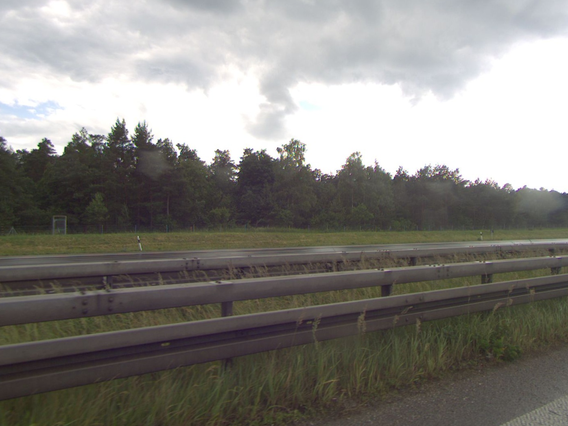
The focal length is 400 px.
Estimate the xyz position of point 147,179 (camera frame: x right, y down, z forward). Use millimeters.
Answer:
(-17368, -4131, 49711)

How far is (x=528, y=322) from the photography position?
17.5 feet

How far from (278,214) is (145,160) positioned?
20.5 m

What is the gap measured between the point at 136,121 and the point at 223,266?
5229cm

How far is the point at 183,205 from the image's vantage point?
49577 mm

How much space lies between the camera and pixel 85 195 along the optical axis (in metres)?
44.9

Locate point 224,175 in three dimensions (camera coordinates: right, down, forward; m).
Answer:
(-9.78, -5.95, 65.33)

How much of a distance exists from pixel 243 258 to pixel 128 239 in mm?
30356

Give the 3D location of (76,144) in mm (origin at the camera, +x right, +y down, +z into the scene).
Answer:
(-26452, -8393, 48902)

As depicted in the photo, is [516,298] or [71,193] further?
[71,193]

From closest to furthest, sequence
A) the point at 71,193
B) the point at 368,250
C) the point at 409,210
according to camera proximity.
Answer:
the point at 368,250 < the point at 71,193 < the point at 409,210

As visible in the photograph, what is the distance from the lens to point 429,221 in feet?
261

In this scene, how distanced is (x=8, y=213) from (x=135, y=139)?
17137 millimetres

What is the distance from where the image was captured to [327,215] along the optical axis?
6449 centimetres

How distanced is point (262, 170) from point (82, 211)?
1184 inches

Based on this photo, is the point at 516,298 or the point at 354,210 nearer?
the point at 516,298

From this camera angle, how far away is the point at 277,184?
214 ft

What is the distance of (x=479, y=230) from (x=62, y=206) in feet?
202

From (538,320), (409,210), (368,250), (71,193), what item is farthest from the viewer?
(409,210)

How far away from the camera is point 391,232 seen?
54.1 m

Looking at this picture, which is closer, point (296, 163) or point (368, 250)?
point (368, 250)

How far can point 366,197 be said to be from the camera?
71.2 m

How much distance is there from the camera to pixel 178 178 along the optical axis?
4834cm
